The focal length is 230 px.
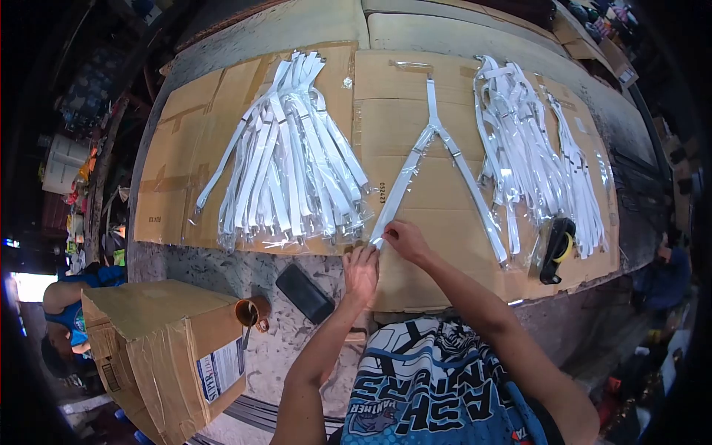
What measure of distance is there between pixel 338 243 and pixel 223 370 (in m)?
0.473

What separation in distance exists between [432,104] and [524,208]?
0.409 meters

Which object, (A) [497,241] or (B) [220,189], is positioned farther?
(B) [220,189]

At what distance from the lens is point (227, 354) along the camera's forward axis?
46.0cm

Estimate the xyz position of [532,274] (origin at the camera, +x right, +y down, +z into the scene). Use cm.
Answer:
(48.4, 13.5, 49.9)

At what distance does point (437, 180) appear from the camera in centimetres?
57.1

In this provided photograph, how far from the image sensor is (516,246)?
1.690 feet

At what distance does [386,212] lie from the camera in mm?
567

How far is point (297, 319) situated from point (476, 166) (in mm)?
647

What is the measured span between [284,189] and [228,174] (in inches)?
8.60

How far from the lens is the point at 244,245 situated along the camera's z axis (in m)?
0.582

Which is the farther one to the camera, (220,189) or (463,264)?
(220,189)

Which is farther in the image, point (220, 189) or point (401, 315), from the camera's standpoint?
point (220, 189)

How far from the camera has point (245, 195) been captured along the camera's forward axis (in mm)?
554

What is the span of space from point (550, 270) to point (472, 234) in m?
0.257

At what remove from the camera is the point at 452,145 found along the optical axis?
0.576m

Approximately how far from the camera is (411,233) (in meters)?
0.475

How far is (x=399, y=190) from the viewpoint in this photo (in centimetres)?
57.1

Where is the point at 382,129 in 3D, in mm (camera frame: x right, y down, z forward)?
(62, -269, 600)

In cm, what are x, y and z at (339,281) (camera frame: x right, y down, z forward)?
(-5.2, 14.1, 57.5)

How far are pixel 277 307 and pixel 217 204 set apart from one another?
13.97 inches
